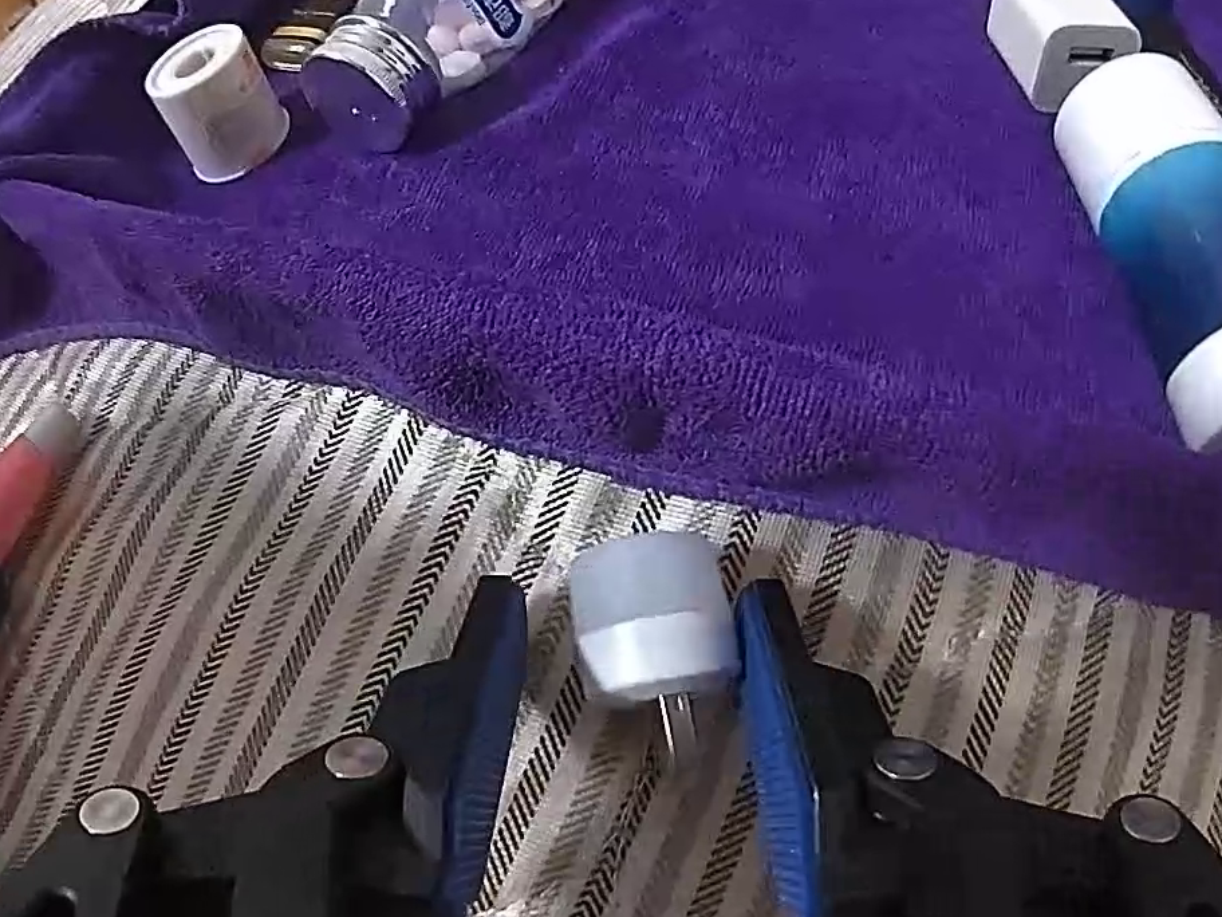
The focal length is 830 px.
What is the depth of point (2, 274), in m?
0.165
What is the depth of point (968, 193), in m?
0.159
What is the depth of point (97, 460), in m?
0.158
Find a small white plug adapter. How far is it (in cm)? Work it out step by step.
Position in the image: (651, 607)
Edge pixels: (575, 658), (736, 633)
Span in the image = √((736 − 575)² + (658 − 633)²) = 163 px
Physical span ≈ 2.2 cm
Distance = focal length × physical span / span in the image = 830 × 2.2 / 163 = 11.2 cm
